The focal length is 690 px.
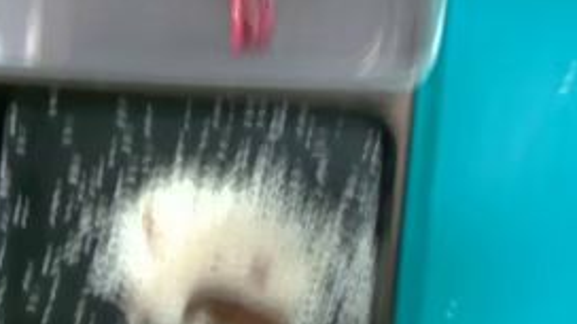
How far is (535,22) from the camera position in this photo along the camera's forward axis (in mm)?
418

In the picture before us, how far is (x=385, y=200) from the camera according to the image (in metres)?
0.43

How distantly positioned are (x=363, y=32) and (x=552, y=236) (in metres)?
0.17

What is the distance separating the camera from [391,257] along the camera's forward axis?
0.42 metres

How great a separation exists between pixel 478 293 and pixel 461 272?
1.7cm

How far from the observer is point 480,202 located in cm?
42.1

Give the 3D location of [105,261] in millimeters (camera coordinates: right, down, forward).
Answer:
(-115, 63, 453)

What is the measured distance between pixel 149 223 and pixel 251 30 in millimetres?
138

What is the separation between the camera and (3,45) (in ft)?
1.53

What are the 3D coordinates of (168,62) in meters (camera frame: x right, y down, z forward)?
(-0.076, -0.064, 0.450)

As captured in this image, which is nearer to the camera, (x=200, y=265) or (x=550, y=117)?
(x=550, y=117)

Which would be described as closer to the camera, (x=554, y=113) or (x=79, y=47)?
(x=554, y=113)

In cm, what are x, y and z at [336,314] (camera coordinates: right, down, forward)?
(3.1, 9.4, 43.1)

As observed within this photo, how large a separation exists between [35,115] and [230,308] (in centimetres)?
17.8

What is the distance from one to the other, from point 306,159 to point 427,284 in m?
0.11

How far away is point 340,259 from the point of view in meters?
0.43

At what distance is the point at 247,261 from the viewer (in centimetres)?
43.9

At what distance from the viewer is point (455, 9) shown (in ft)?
1.40

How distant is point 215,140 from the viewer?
0.45 m

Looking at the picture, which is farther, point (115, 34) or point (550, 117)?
point (115, 34)

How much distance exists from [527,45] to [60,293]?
33.6 cm
